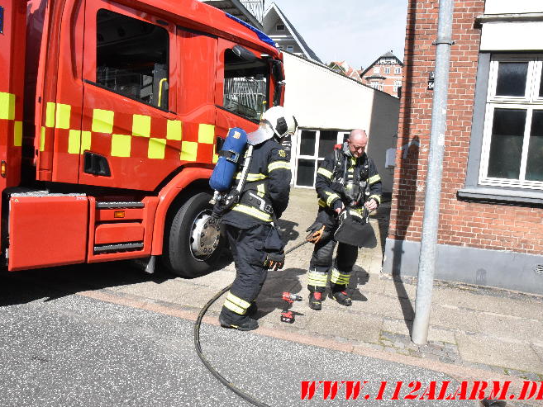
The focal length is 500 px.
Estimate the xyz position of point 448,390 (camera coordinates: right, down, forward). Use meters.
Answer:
(1.18, 1.25, 3.34)

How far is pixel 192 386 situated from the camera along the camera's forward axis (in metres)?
3.12

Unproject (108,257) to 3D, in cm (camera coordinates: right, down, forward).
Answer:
(-154, 52, 466)

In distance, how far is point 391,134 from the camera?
1678 cm

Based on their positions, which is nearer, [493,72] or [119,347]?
[119,347]

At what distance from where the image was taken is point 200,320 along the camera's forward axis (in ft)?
13.8

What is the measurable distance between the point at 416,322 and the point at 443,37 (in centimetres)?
222

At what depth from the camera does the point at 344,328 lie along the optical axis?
4327 millimetres

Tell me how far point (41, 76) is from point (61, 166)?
0.77 metres

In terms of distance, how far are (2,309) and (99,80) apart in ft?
7.14

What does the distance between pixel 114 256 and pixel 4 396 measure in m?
1.96

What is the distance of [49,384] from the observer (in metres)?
3.02

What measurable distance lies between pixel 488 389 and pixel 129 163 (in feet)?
11.7

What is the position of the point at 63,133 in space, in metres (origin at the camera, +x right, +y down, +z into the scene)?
(-1.79, -0.60, 4.23)

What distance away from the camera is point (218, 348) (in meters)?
3.72

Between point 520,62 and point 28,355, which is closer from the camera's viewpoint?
point 28,355

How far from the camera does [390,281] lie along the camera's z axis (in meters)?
5.96

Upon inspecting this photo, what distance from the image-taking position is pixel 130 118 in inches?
186

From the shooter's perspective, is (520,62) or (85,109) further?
(520,62)

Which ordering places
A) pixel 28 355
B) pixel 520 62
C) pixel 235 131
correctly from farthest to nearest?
pixel 520 62 → pixel 235 131 → pixel 28 355

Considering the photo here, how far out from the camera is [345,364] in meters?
3.60

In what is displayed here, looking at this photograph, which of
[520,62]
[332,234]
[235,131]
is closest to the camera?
[235,131]

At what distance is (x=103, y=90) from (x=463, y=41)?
13.3 feet
